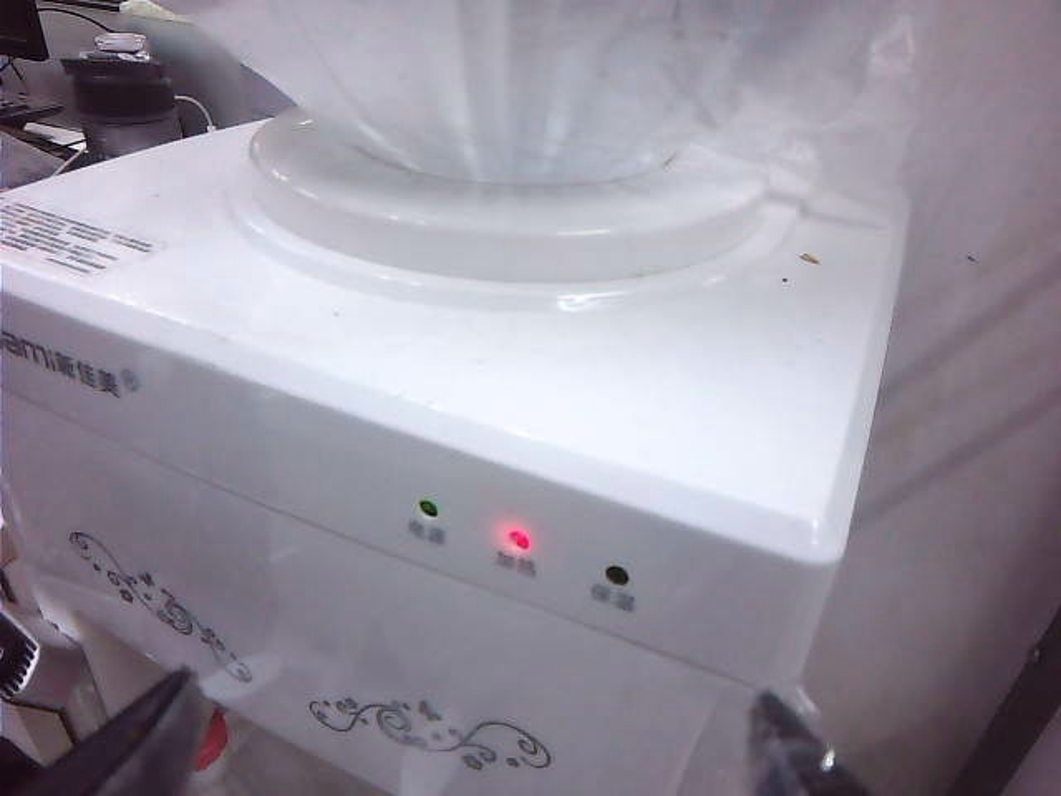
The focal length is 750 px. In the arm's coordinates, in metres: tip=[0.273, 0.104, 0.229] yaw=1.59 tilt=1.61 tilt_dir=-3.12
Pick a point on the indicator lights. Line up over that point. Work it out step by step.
Indicator lights: at (516, 539)
Spot straight below the gripper: (473, 777)
Offset right in the image ≈ 0.002 m
Offset up in the image ≈ 0.070 m
Image right, in the arm's axes = (cos(yaw), sin(yaw)) = (cos(1.59), sin(1.59)) = (-0.019, 1.000)
Image up, in the arm's axes = (-sin(yaw), cos(yaw)) = (-1.000, -0.019)
Move = offset right · image right + offset up · image up = 0.002 · (-0.019, 1.000) + 0.070 · (-1.000, -0.019) = (-0.070, 0.001) m
Goal = tip + move = (0.273, 0.104) + (-0.070, 0.001) = (0.203, 0.105) m
Distance to move = √((-0.070)² + 0.001²) = 0.070 m
Lined up before the move (within 0.02 m)? 0.070 ≥ 0.02, so no
